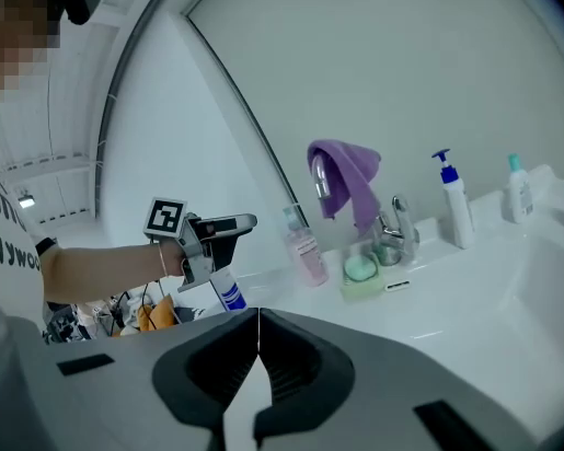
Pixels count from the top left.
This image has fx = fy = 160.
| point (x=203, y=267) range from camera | 24.6 cm |
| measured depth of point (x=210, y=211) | 58.9 cm |
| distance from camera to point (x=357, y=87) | 42.9 cm |
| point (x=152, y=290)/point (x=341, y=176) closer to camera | point (x=341, y=176) |
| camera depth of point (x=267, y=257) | 52.4 cm |
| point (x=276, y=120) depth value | 57.0 cm |
